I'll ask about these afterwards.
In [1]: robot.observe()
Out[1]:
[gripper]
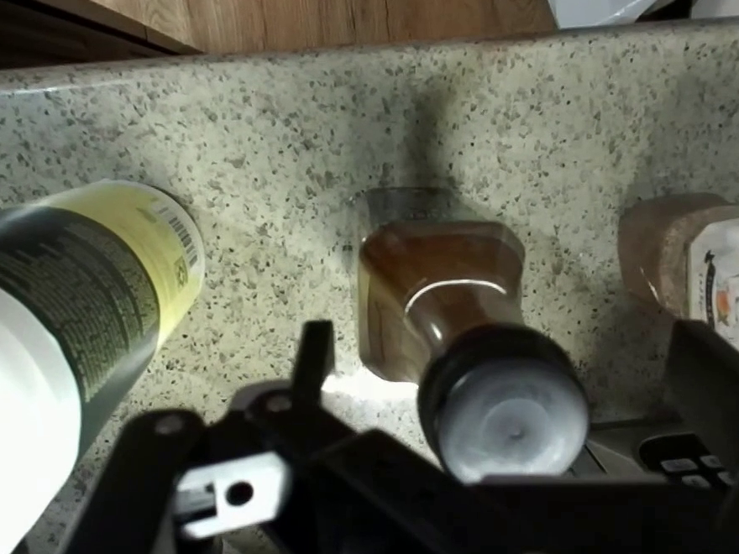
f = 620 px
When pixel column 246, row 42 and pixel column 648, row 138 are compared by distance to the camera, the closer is pixel column 648, row 138.
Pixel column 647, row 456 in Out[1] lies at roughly 32.3 centimeters from the camera.
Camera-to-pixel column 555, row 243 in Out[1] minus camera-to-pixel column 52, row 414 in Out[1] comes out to 20.3 centimeters.
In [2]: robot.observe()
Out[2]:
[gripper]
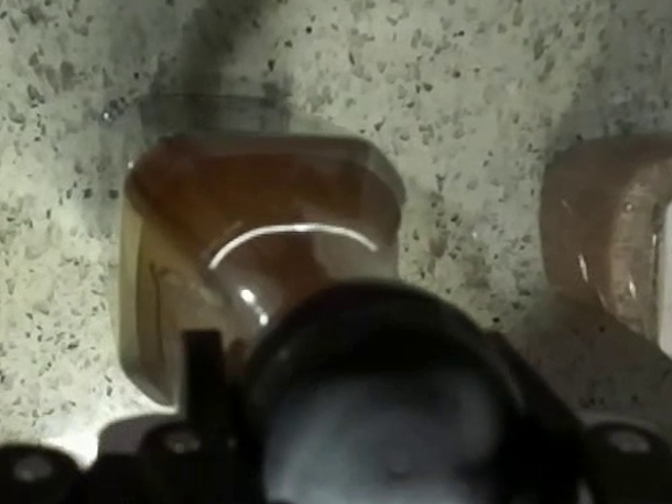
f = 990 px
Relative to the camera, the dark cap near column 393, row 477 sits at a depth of 13.9 centimeters.
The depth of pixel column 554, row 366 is 39.1 centimeters.
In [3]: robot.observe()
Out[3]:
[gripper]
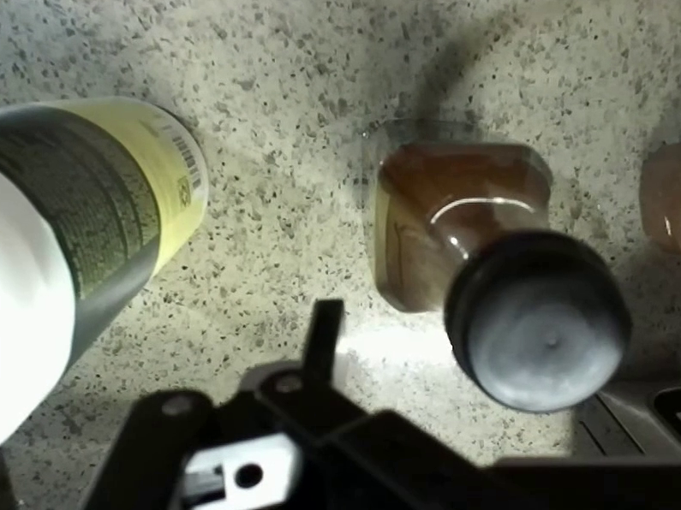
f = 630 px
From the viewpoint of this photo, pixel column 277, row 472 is 11.7 centimeters away.
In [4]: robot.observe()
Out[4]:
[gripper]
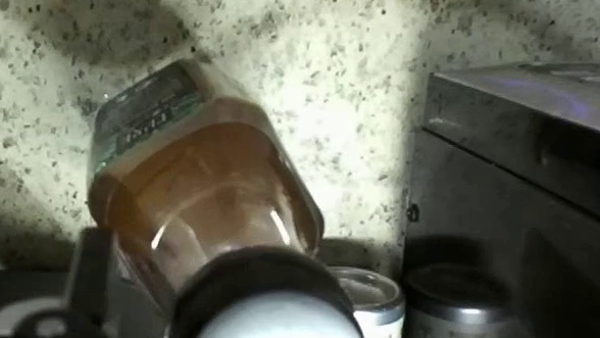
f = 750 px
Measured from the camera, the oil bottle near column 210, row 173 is 20.4 centimeters away.
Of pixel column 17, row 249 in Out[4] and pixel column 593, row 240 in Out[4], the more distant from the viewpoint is pixel column 17, row 249 in Out[4].
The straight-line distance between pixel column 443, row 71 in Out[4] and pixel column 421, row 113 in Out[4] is 2.2 centimeters.
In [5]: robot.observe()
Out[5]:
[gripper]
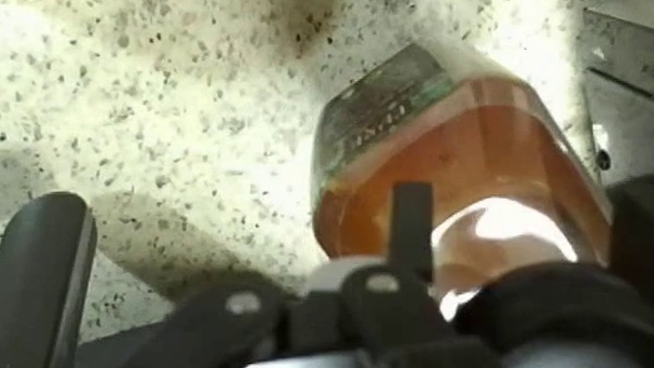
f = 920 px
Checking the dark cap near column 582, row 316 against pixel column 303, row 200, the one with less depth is the dark cap near column 582, row 316.
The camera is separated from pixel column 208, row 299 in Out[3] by 35.7 centimeters.
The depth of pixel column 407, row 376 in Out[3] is 37.2 centimeters.
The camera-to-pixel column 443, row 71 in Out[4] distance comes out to 37.5 centimeters.
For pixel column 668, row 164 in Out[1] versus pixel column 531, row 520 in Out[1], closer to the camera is pixel column 531, row 520 in Out[1].
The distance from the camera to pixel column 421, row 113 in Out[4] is 37.8 centimeters.
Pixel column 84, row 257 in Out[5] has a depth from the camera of 33.5 centimeters.
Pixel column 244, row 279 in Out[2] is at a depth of 18.1 centimeters.
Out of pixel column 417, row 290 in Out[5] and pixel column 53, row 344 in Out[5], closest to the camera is pixel column 417, row 290 in Out[5].
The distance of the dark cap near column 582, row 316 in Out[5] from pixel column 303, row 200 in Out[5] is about 27.7 centimeters.
